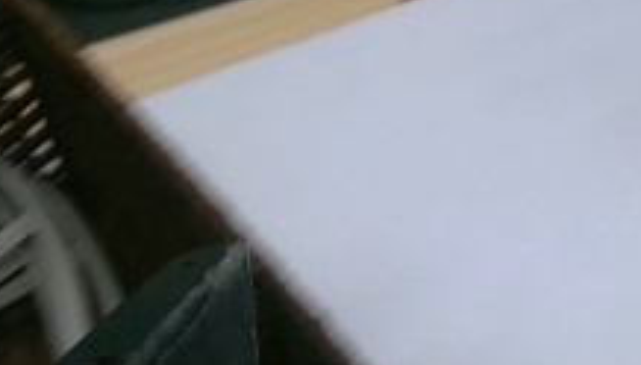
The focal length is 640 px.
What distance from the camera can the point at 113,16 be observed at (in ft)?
5.705

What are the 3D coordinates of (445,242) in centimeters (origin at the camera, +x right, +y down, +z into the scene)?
(7.2, 3.4, 35.8)

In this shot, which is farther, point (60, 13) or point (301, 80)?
point (60, 13)

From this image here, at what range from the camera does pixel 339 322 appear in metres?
0.319

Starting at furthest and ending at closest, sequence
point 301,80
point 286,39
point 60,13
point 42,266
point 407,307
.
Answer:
1. point 60,13
2. point 286,39
3. point 301,80
4. point 407,307
5. point 42,266

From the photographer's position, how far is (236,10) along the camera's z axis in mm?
548

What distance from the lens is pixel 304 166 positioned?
0.397 m

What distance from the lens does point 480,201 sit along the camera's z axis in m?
0.380

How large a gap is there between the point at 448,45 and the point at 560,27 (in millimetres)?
109

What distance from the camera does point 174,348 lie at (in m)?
0.073

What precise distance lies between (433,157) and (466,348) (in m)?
0.139

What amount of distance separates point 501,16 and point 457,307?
0.981ft

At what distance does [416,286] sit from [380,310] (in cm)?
2.5

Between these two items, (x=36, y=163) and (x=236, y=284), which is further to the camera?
(x=36, y=163)

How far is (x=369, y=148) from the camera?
410 millimetres

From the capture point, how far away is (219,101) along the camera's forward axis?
0.435m

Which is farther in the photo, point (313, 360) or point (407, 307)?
point (407, 307)

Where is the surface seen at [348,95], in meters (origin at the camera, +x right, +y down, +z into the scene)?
(0.021, -0.059, 0.447)

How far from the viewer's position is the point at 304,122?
0.425m

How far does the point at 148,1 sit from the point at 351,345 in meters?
1.637

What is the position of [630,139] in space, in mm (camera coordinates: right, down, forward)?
(220, -32, 428)

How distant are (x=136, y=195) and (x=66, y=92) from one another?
5.4 cm

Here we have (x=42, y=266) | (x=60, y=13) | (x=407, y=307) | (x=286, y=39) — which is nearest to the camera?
(x=42, y=266)
